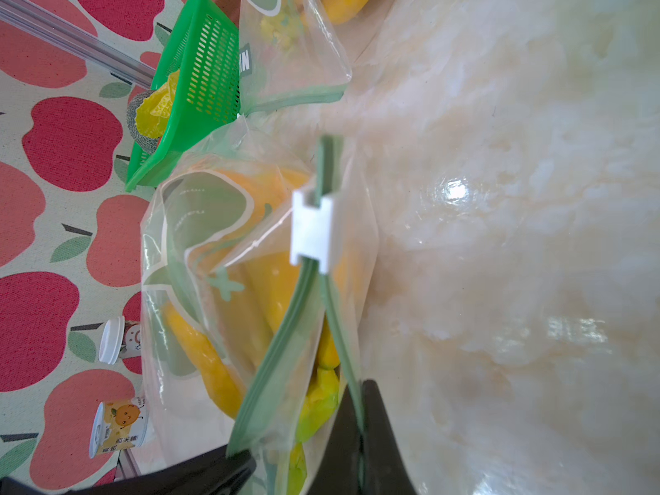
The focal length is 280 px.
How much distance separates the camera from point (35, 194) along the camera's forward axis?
1.844 ft

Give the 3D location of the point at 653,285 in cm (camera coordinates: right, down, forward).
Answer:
(12.1, 1.4, 9.3)

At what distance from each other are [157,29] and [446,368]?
0.76 meters

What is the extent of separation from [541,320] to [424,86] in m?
0.16

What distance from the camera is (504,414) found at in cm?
12.2

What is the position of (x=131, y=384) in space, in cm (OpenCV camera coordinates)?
(-40.2, 26.0, 61.5)

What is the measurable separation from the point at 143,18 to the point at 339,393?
2.406 feet

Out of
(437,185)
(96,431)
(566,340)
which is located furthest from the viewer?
(96,431)

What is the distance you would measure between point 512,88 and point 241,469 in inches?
8.55

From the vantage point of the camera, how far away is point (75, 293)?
0.58 m

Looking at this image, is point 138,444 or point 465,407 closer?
point 465,407

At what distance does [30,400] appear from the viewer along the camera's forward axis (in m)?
0.53

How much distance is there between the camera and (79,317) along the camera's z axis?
57.8cm

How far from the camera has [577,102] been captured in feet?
0.40

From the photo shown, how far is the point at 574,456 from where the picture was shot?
0.336ft

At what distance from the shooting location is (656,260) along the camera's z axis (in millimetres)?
94

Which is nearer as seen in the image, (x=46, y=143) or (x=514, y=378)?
(x=514, y=378)
